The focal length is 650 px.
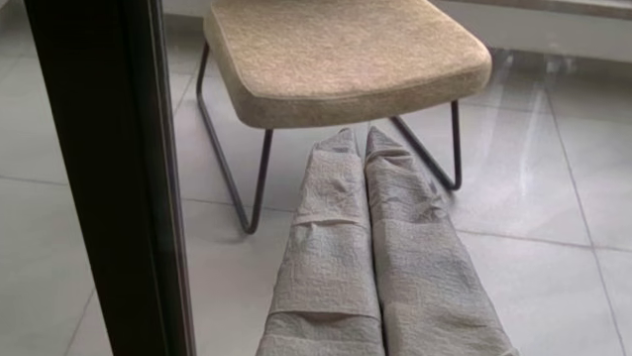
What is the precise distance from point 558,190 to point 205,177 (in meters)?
0.982

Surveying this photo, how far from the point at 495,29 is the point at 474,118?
0.374 metres

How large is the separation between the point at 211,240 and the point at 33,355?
0.483m

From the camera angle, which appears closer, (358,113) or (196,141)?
(358,113)

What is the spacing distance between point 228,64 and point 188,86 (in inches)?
24.70

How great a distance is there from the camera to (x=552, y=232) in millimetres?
1693

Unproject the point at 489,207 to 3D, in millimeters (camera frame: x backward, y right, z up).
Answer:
(-1747, 475, -86)

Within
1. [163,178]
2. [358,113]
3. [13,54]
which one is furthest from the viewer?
[13,54]

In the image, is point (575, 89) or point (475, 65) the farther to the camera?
point (575, 89)

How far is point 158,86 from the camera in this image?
0.593 metres

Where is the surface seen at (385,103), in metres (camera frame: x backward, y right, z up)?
(-1.462, 0.162, 0.162)

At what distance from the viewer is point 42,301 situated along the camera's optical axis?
57.39 inches

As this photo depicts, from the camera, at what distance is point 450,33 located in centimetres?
162.7

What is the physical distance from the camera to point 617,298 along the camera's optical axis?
153.7 cm

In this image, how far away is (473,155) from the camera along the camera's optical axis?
1904 millimetres

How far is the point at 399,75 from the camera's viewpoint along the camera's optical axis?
149.1cm

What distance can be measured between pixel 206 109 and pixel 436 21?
74.8cm

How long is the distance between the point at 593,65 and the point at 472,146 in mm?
654

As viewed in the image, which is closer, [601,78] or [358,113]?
[358,113]

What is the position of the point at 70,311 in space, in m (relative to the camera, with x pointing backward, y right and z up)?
(-1.443, -0.548, -0.305)

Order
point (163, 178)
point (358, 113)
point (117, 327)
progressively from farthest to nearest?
1. point (358, 113)
2. point (117, 327)
3. point (163, 178)

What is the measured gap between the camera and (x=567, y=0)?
210.6 centimetres

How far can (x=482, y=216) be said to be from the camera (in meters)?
1.721
